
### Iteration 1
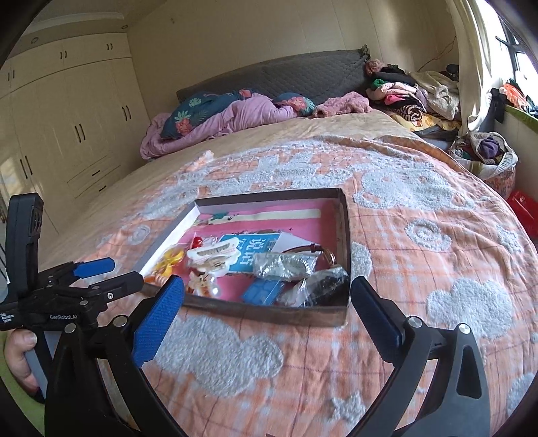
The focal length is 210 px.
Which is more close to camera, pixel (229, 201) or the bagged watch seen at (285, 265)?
the bagged watch seen at (285, 265)
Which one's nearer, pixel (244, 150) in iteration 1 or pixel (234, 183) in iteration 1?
pixel (234, 183) in iteration 1
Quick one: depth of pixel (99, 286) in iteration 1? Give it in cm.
roughly 11.4 cm

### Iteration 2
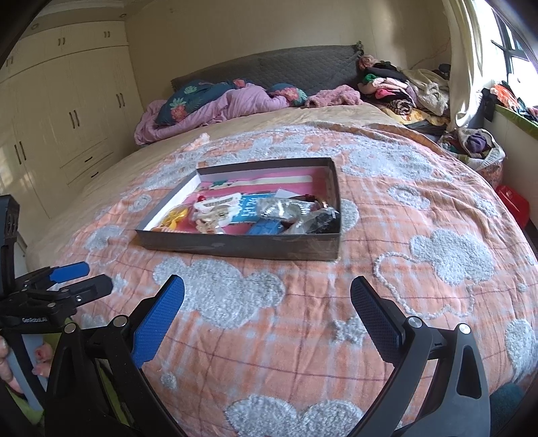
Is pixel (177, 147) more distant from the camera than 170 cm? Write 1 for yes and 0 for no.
0
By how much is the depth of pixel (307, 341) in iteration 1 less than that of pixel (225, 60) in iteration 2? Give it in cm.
160.0 cm
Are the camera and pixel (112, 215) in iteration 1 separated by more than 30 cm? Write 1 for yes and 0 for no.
1
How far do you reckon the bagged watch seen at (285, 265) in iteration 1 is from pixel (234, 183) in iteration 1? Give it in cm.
roughly 37.8 cm
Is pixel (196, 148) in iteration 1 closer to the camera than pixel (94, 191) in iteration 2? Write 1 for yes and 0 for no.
0
